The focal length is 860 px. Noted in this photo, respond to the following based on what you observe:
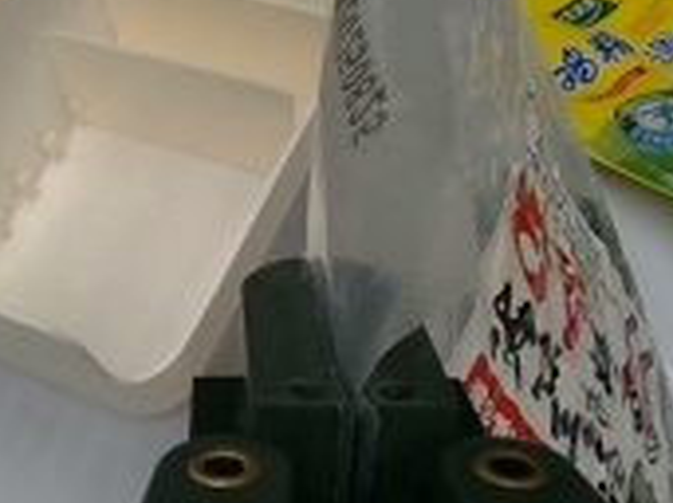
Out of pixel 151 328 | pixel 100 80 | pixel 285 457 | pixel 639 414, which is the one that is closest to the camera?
pixel 285 457

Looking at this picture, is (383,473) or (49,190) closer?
(383,473)

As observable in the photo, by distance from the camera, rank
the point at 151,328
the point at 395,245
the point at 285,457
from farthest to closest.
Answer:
the point at 151,328, the point at 395,245, the point at 285,457

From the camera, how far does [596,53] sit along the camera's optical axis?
0.427 metres

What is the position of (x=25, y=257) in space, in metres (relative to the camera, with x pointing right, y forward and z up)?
(-0.146, 0.387, -0.003)

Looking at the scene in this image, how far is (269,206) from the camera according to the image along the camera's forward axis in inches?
13.82

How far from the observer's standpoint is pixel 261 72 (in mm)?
427

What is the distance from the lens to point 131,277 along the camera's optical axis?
1.243 feet

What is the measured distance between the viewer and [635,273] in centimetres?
36.9

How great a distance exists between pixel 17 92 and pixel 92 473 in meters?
0.178

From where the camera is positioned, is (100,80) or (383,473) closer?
(383,473)

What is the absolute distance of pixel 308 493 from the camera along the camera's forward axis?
8.1 centimetres

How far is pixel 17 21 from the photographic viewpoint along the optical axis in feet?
1.223

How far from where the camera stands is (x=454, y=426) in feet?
0.273

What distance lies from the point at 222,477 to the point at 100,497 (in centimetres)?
27.7

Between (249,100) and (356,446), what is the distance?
0.299m

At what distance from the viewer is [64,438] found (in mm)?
340

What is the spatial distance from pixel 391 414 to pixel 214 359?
0.920 ft

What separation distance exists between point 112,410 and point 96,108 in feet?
0.512

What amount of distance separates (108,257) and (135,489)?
0.111m

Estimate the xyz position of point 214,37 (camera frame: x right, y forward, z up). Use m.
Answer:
(-0.061, 0.417, 0.105)

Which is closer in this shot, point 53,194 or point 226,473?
point 226,473

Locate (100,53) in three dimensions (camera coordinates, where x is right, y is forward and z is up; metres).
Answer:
(-0.107, 0.379, 0.090)
